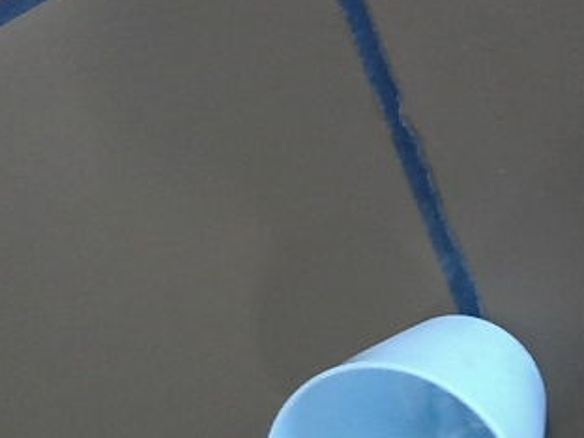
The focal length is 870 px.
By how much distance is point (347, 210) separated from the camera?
31.8 cm

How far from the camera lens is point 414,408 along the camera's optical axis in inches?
11.91

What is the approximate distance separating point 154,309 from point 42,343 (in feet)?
0.200

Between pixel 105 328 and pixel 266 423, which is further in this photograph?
pixel 105 328

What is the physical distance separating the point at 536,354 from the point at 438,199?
0.207 feet

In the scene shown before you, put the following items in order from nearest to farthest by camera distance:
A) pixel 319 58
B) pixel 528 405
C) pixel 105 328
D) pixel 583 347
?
1. pixel 528 405
2. pixel 583 347
3. pixel 319 58
4. pixel 105 328

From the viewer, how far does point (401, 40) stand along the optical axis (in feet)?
0.977

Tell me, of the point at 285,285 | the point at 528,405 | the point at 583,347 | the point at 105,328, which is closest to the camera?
the point at 528,405

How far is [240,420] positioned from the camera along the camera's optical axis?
0.353m

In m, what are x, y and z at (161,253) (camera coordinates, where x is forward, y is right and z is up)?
(0.355, -0.052, -0.014)

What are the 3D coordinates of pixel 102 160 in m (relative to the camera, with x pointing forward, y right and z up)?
(0.360, -0.077, 0.024)

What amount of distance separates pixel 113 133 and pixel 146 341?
86mm

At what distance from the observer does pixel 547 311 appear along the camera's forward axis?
0.292 metres

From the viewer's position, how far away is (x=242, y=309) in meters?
0.344

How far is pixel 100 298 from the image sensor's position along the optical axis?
37.3 cm

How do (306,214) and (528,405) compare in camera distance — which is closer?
(528,405)

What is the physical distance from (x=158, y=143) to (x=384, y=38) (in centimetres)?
10.3

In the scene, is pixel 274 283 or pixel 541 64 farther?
pixel 274 283

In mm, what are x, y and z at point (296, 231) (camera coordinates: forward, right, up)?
(328, 2, -5)

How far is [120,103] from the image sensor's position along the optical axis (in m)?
0.352

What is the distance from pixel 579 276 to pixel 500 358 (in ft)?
0.139

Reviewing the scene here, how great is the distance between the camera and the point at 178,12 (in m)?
0.334

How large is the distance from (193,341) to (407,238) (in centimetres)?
10.2
